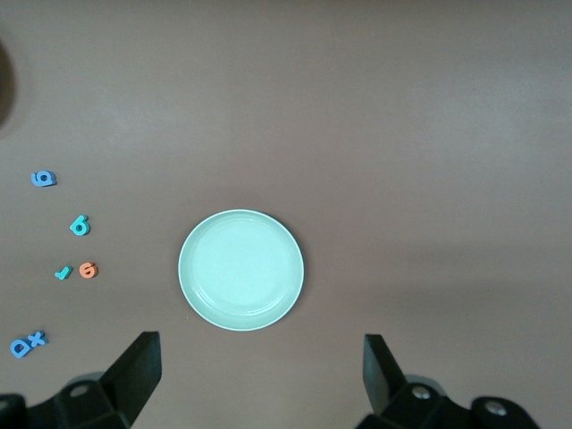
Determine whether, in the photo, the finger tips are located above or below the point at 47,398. Above.
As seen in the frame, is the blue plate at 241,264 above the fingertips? Yes.
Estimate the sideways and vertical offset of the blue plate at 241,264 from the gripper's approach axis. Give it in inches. 2.4 in to the left, 2.6 in down.
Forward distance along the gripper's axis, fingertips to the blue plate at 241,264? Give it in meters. Roughly 0.397 m.
